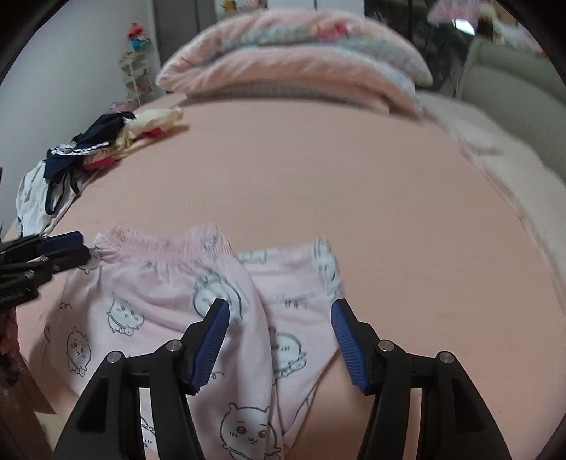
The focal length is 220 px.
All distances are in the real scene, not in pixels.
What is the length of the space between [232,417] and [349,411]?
0.237 feet

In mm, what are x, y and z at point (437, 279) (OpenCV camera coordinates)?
(146, 31, 169)

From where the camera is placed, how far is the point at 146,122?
37.8cm

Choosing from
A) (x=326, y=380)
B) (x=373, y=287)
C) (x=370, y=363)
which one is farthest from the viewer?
(x=373, y=287)

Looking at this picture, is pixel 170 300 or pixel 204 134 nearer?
pixel 170 300

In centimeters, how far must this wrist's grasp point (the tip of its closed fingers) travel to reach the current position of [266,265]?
5.5

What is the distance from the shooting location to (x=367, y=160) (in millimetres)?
309

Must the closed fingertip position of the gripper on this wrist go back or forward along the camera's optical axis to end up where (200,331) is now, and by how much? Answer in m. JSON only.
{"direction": "back", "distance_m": 0.042}

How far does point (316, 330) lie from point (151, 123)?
526 mm

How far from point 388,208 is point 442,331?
0.150 metres

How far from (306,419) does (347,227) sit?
0.574 ft

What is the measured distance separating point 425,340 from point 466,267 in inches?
4.18

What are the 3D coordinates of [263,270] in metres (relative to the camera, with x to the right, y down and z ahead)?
(-0.016, 0.019, 0.175)

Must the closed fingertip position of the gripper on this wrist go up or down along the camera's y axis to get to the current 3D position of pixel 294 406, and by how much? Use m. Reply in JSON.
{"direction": "down", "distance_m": 0.058}

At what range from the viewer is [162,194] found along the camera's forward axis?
272mm

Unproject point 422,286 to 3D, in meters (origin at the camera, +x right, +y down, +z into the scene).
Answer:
(0.124, 0.036, 0.166)

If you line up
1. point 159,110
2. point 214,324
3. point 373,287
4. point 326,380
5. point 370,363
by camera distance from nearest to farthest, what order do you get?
1. point 370,363
2. point 214,324
3. point 326,380
4. point 373,287
5. point 159,110

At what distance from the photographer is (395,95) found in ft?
1.472

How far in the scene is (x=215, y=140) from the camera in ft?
1.252

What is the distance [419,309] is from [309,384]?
0.110 meters

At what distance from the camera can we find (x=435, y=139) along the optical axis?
402mm

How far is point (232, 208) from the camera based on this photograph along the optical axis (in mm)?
240

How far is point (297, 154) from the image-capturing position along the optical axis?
32.3cm

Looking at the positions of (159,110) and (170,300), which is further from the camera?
(159,110)

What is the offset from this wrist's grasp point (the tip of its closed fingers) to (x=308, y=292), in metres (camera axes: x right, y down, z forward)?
(0.018, -0.003, 0.029)

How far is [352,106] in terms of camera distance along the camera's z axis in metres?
0.531
